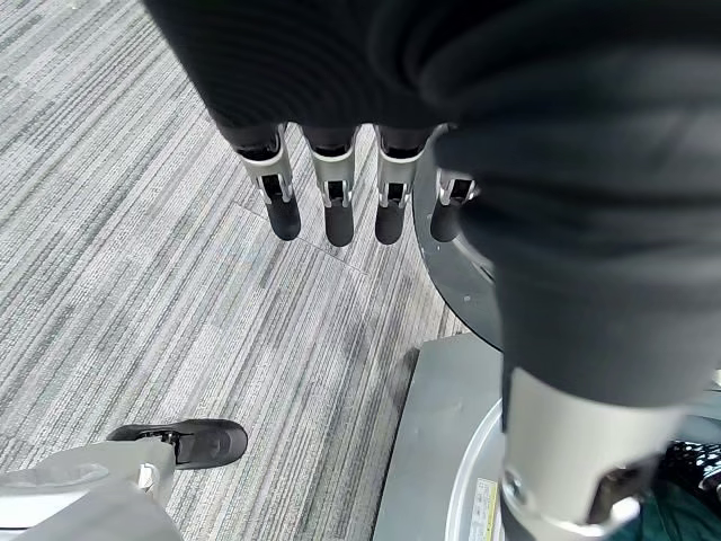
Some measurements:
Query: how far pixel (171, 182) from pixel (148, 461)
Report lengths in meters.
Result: Approximately 0.441 m.
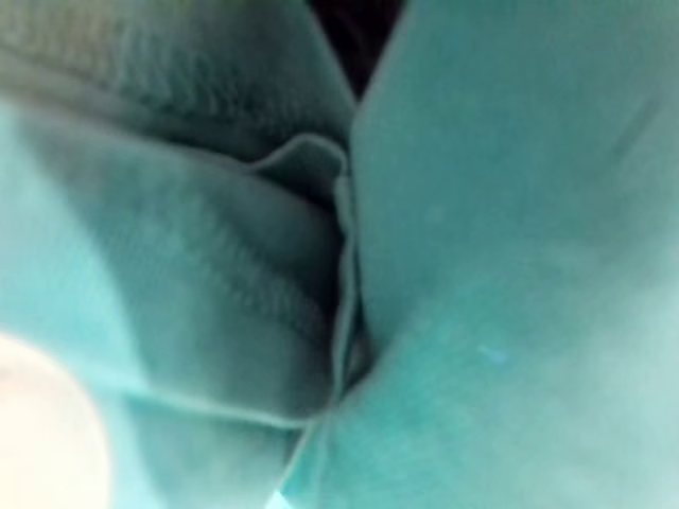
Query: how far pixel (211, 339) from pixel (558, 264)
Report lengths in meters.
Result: Approximately 0.045 m.
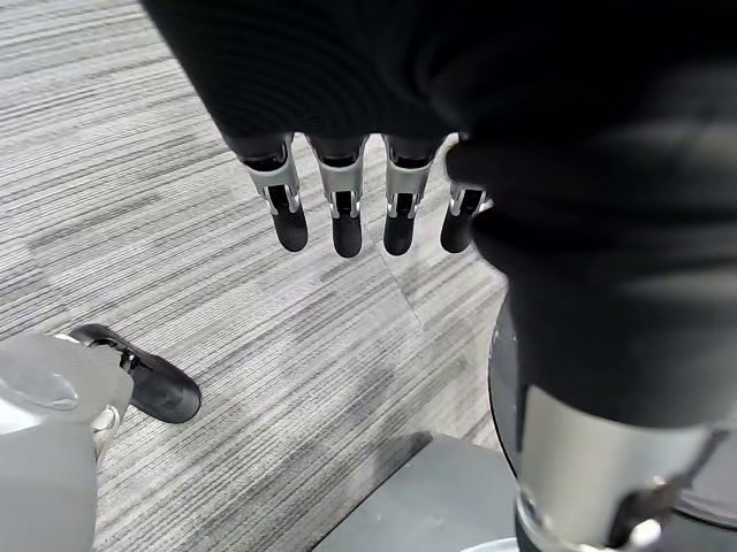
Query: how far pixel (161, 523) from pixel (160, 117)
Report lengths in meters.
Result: Approximately 0.562 m.
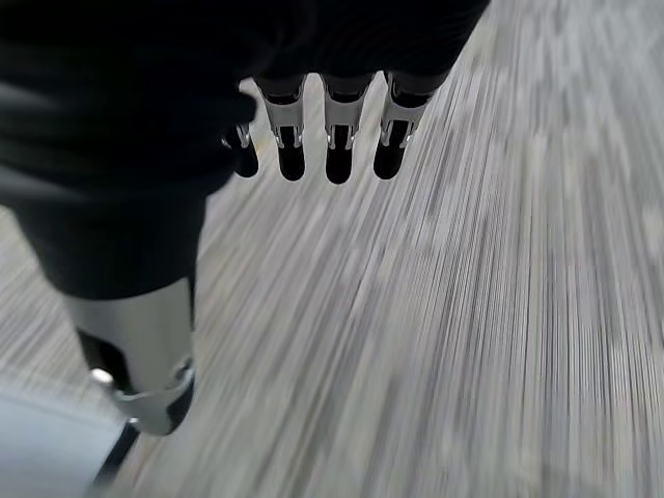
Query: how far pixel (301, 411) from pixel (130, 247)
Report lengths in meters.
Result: Approximately 0.706 m.
